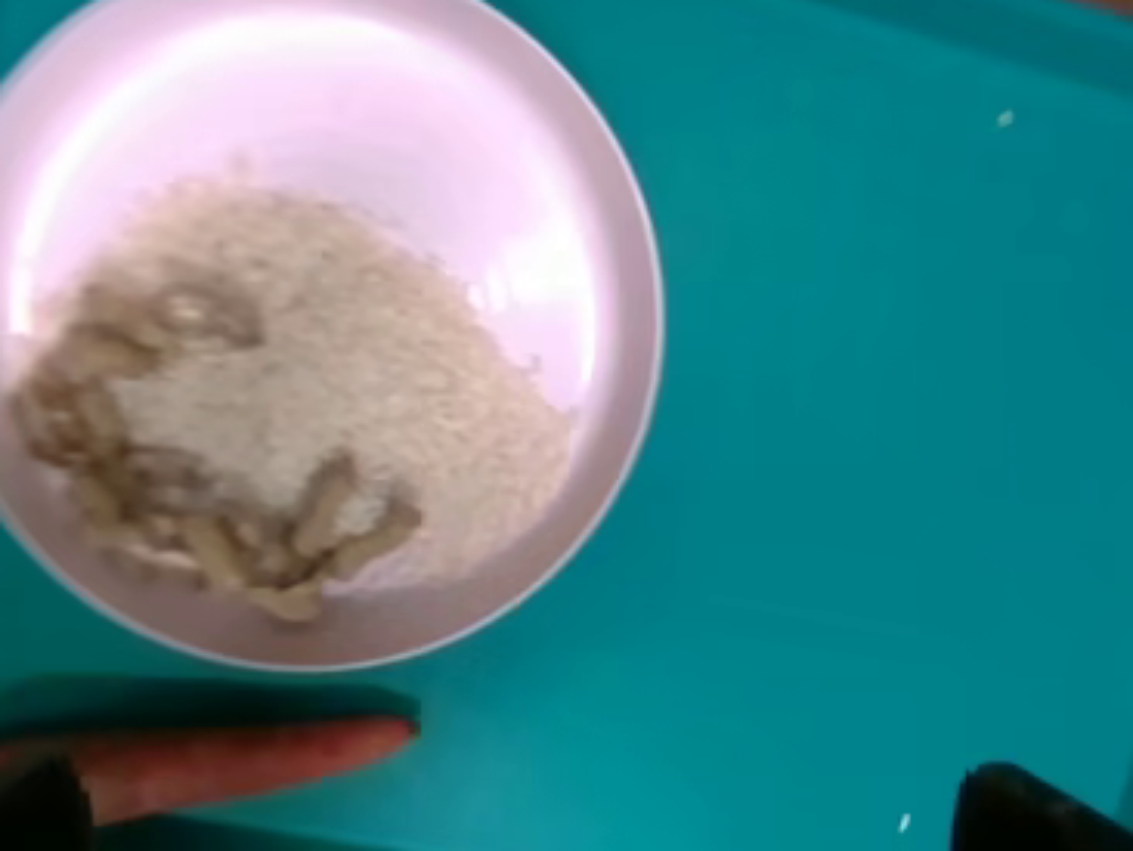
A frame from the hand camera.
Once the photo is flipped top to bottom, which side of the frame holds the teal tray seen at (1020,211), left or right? Right
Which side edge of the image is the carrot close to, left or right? Left
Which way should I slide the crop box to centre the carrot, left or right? Left
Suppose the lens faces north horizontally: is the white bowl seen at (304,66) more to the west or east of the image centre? West
